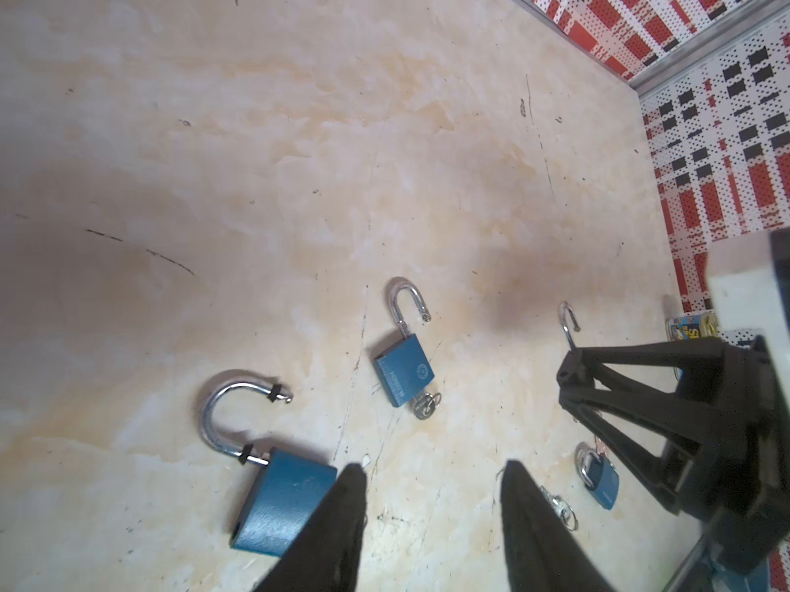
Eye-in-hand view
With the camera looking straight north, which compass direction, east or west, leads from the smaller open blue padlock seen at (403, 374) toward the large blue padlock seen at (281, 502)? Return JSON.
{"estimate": "west"}
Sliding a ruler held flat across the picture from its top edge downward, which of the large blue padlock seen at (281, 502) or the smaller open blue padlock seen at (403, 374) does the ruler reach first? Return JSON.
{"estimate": "the smaller open blue padlock"}
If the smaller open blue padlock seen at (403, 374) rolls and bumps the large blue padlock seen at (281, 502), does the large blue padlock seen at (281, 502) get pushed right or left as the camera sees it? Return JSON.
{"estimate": "left"}
